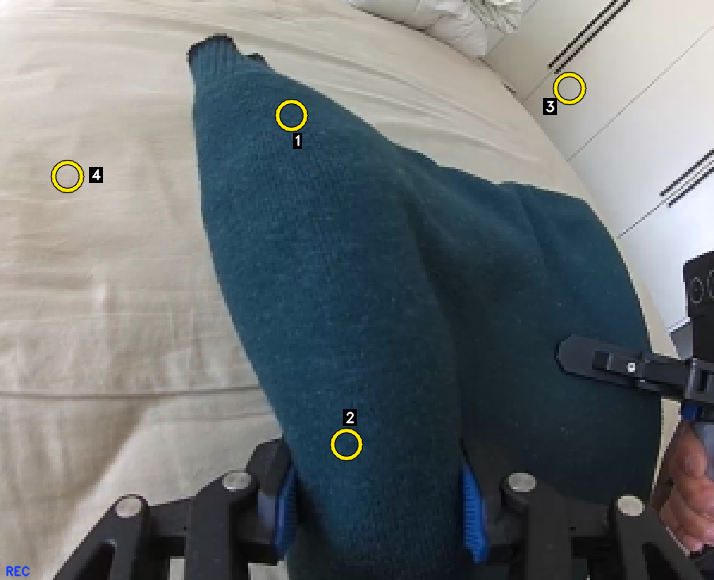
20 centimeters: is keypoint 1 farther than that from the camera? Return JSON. {"answer": false}
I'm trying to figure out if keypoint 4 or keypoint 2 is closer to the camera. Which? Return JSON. {"answer": "keypoint 2"}
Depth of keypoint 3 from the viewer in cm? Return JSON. {"answer_cm": 157.4}
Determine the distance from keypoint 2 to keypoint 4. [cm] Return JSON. {"answer_cm": 27.5}
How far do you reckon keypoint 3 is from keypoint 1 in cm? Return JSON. {"answer_cm": 212.3}
